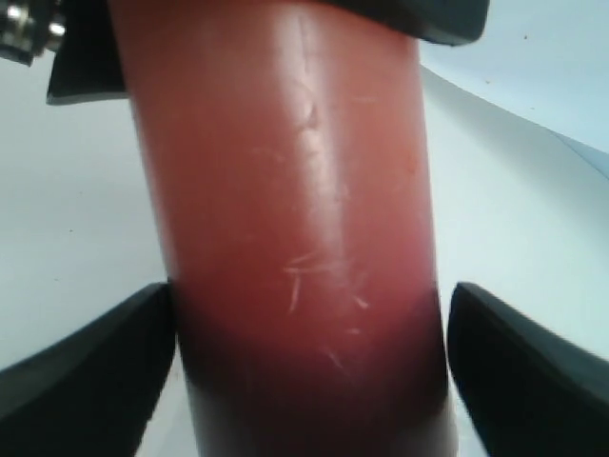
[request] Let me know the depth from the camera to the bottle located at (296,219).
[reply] Roughly 87 millimeters.
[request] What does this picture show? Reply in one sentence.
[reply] A close-up of a shiny red, roughly cylindrical object between dark gripper parts, against a pale background.
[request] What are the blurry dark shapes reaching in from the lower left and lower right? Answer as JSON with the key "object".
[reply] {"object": "gripper fingers"}
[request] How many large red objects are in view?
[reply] Just one
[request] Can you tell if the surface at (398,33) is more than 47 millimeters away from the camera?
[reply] yes
